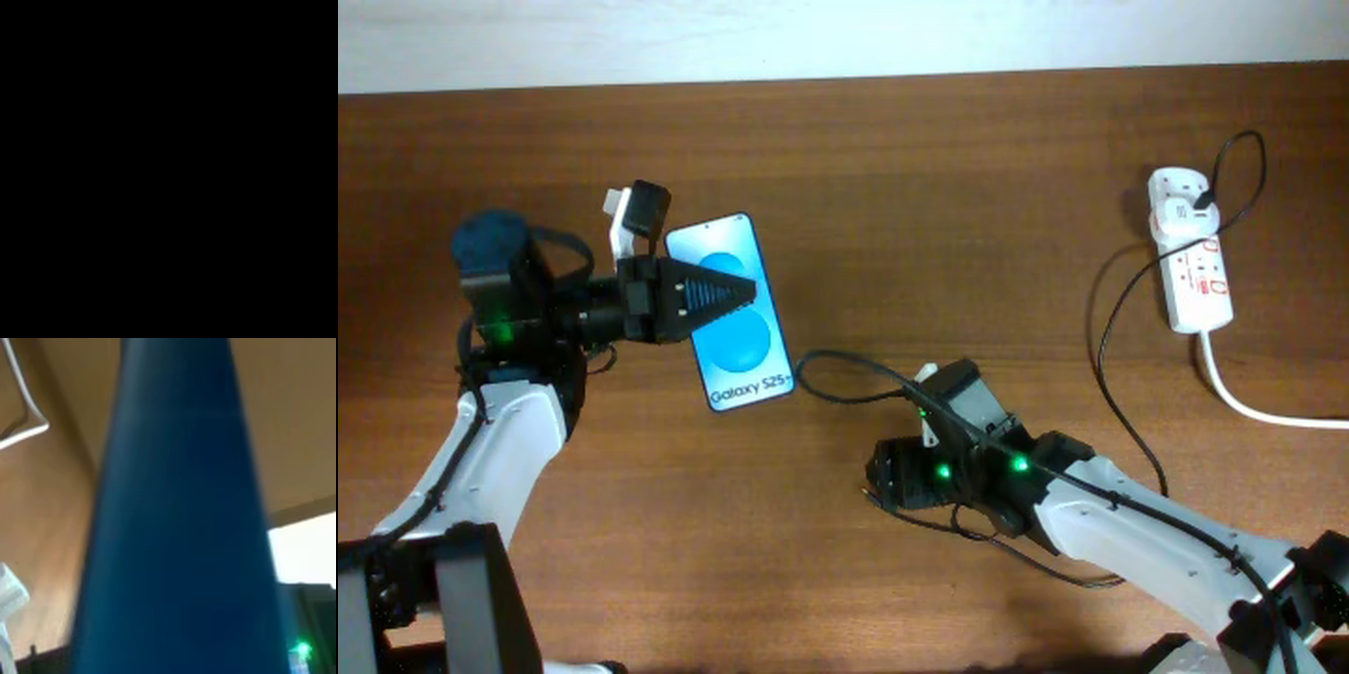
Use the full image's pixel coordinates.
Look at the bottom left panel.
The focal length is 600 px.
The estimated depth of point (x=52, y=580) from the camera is 70.7 cm.
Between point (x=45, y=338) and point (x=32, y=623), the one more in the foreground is point (x=32, y=623).
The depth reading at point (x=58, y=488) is 82.0 cm.
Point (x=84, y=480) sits 93.9 cm from the camera.
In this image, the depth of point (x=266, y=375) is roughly 94.4 cm.
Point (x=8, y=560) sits 61.8 cm from the camera.
